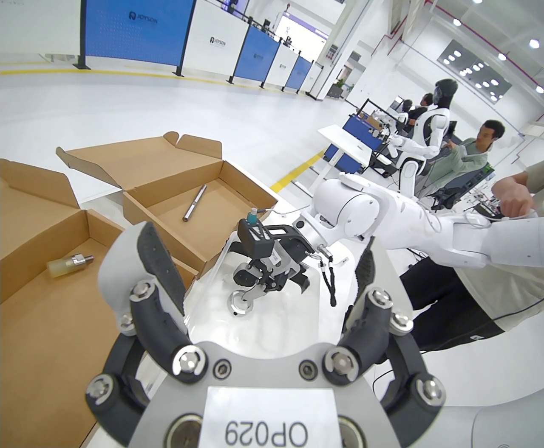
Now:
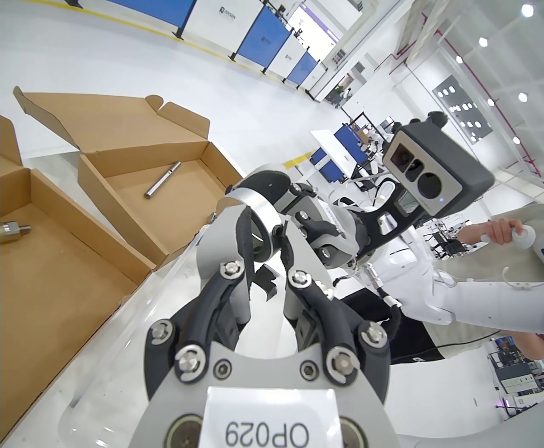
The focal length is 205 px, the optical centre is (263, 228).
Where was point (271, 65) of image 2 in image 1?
[268, 77]
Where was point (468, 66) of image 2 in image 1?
[468, 27]
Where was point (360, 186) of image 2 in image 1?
[382, 172]
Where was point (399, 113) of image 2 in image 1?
[407, 90]
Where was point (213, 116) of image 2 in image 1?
[223, 138]
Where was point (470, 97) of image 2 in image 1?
[478, 57]
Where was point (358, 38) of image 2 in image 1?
[347, 29]
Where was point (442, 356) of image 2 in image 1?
[501, 329]
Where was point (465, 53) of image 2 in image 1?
[461, 14]
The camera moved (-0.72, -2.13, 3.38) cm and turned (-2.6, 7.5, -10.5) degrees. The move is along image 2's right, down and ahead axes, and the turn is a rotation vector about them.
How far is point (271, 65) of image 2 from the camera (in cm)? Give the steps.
In image 1: (268, 77)
Lens distortion: too large to triangulate
Depth ~ 443.3 cm
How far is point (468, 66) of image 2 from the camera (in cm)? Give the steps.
In image 1: (468, 27)
Lens distortion: too large to triangulate
Depth ~ 422.8 cm
